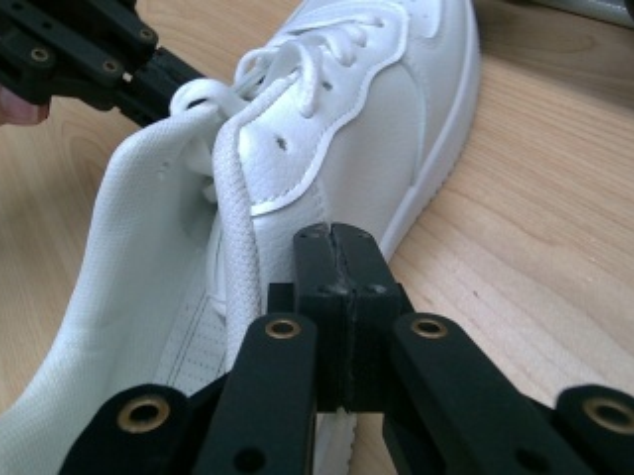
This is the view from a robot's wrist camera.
**From the camera, how far is the spot at <149, 422>?**
About 54mm.

**Checking: how far is the spot at <38, 151> from the spot at <149, 422>?**
Estimated: 347mm.

**From the spot at <34, 143>, how far is the spot at <357, 272>?**
Best guess: 349mm.

**How far is the spot at <357, 272> from me, looking through this camera?**
I'd estimate 88mm.

**Let me know the depth of the spot at <502, 192>.**
About 183mm from the camera.

**Figure out whether the spot at <625, 240> or the spot at <34, 143> is nearer the camera.**
The nearer one is the spot at <625, 240>.

**Measure how far the spot at <551, 363> and the spot at <502, 192> are from each other.**
The distance is about 70mm.

**From where the camera stands, is the spot at <38, 151> or the spot at <551, 363> closer?**
The nearer one is the spot at <551, 363>.

